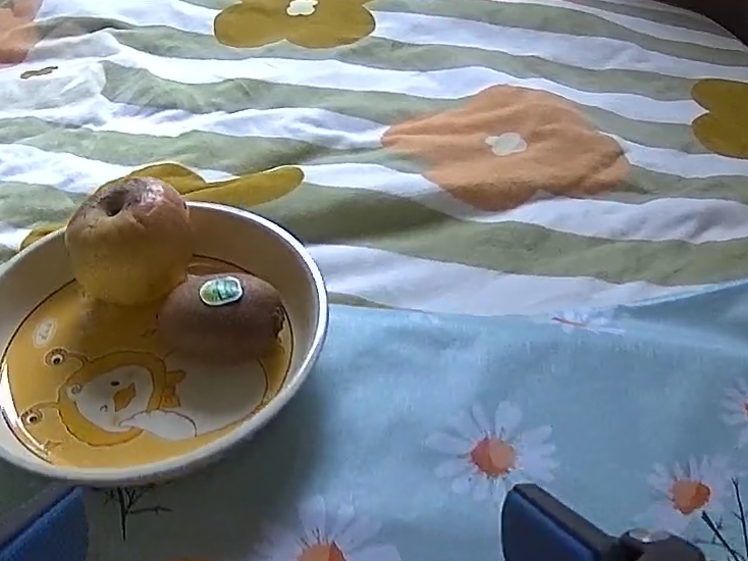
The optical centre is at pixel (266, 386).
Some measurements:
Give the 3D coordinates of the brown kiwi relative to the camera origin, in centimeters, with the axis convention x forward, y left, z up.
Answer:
(37.3, 3.0, -0.5)
